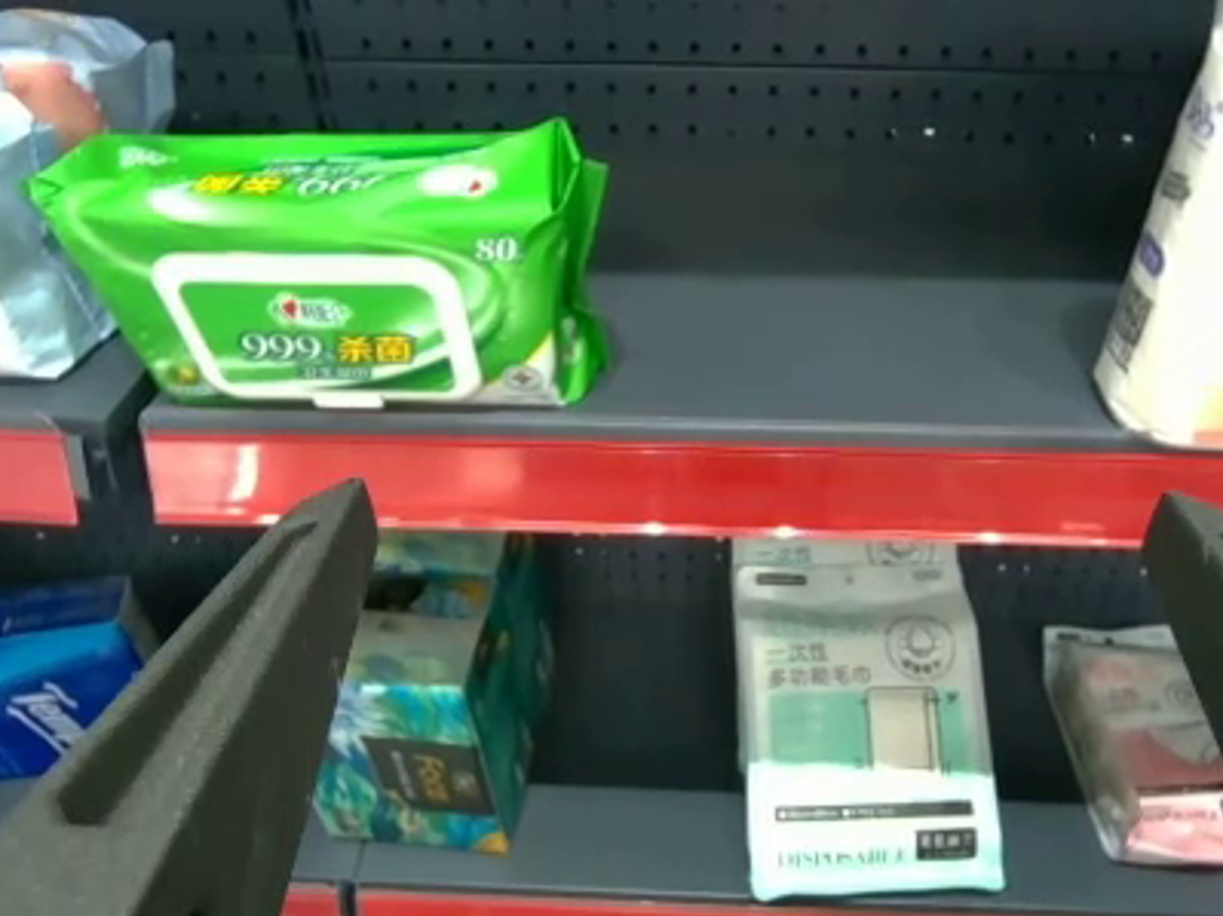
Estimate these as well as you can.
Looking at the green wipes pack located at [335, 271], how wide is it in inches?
4.1 inches

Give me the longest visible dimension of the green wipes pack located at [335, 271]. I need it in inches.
7.1 inches

